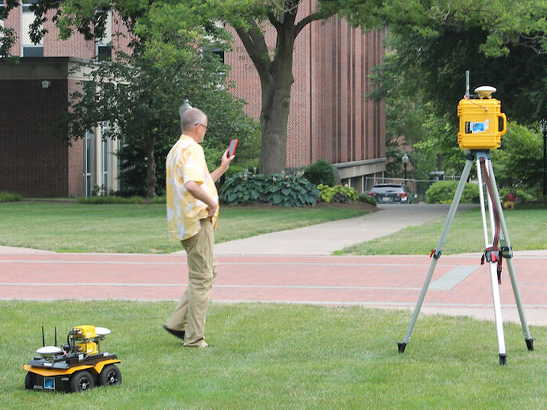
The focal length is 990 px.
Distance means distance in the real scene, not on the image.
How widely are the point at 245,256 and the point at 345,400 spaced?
9.71 m

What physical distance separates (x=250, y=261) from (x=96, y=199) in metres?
19.9

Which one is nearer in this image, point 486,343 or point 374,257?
point 486,343

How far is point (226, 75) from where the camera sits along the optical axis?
3859 centimetres

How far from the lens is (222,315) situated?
30.3 feet

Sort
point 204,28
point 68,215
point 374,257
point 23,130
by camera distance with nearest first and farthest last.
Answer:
1. point 374,257
2. point 68,215
3. point 204,28
4. point 23,130

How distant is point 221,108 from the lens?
35927mm

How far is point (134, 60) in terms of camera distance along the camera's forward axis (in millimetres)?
35647

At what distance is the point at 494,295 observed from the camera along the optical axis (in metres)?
6.73

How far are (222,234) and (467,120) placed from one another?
1271 centimetres

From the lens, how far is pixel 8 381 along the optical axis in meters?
6.42

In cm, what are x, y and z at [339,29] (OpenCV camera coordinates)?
(401, -1072, 6034)

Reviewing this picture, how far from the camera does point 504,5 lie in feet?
82.8

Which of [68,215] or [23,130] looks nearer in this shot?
[68,215]

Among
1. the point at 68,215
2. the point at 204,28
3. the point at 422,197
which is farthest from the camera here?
the point at 422,197

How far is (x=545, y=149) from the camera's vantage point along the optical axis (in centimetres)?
3595

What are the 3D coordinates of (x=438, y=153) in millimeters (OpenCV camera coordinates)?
(13139, -4073, 78721)

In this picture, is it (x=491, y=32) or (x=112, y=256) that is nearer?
(x=112, y=256)

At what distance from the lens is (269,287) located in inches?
460

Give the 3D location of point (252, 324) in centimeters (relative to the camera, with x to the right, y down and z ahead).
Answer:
(-18, 105, 869)

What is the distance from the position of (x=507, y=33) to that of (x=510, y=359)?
21.4 m

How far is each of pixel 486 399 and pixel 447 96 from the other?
97.7 feet

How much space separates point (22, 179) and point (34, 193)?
777 millimetres
